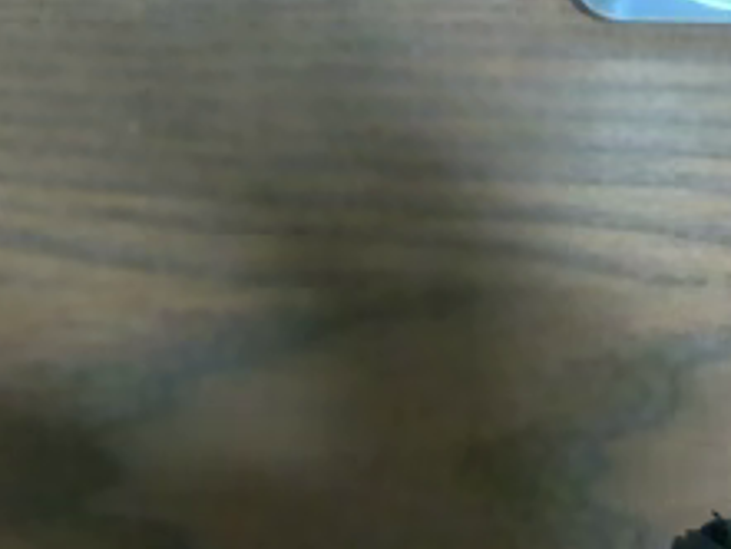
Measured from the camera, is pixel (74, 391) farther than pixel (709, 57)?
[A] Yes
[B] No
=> [B] No
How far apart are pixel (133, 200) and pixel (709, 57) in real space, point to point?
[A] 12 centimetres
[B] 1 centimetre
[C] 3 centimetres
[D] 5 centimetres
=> [A] 12 centimetres
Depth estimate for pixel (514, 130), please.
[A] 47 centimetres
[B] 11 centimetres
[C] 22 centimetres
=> [C] 22 centimetres
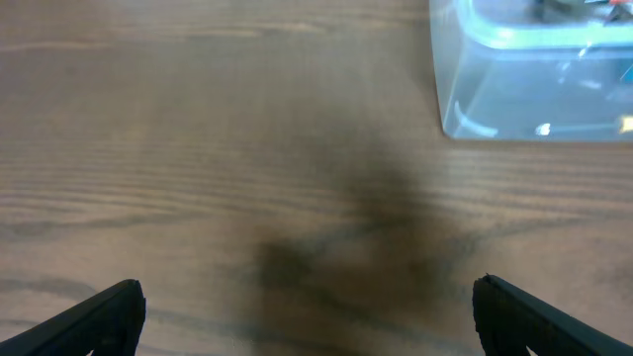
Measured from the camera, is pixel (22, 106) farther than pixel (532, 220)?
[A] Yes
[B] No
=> [A] Yes
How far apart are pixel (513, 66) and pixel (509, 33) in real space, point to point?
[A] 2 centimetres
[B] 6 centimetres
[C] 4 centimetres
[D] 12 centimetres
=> [A] 2 centimetres
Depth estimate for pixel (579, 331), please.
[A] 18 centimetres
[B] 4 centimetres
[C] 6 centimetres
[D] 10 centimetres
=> [C] 6 centimetres
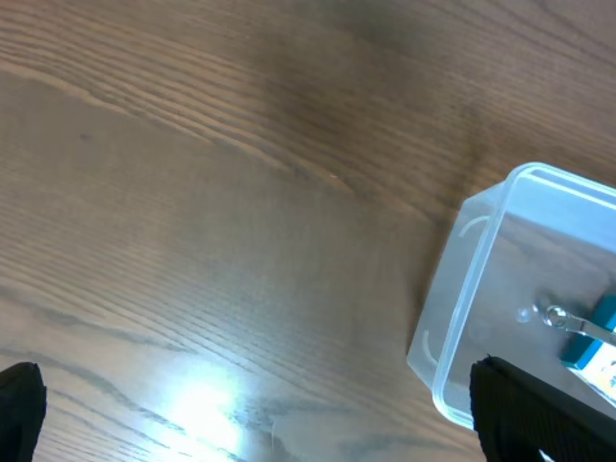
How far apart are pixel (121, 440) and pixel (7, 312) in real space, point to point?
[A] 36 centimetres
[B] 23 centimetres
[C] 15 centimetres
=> [C] 15 centimetres
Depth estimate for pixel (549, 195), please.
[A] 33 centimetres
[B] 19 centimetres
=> [A] 33 centimetres
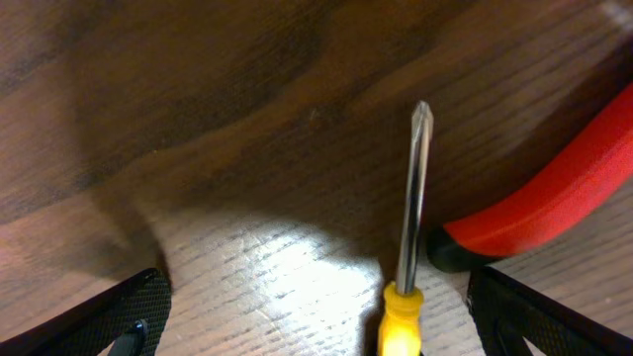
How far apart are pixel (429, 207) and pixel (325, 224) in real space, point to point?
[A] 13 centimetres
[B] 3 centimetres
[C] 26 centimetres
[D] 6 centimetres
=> [B] 3 centimetres
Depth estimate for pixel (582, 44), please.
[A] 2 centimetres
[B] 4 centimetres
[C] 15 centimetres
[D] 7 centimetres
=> [D] 7 centimetres
